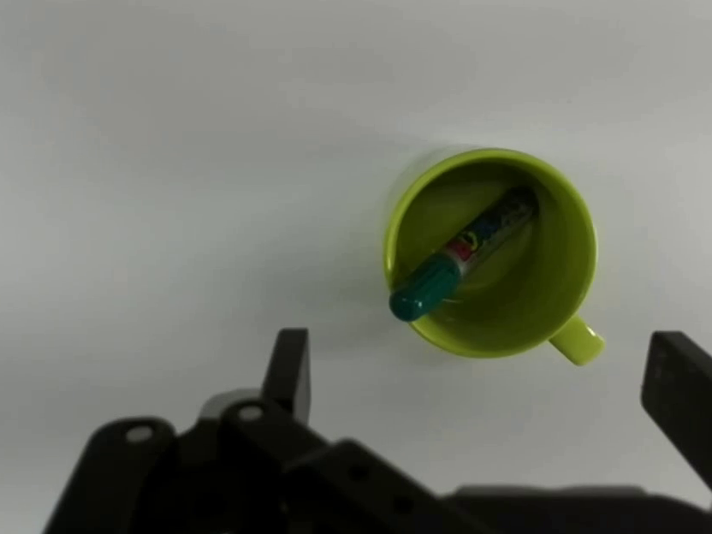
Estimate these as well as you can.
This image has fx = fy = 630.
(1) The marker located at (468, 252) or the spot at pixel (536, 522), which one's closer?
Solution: The spot at pixel (536, 522).
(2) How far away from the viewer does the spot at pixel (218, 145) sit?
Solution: 34.0 cm.
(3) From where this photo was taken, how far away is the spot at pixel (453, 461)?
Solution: 37.7 cm.
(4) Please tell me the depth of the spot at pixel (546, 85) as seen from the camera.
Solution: 32.8 cm.
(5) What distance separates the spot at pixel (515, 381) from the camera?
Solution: 36.5 cm.
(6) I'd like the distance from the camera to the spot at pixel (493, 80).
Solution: 32.9 cm.
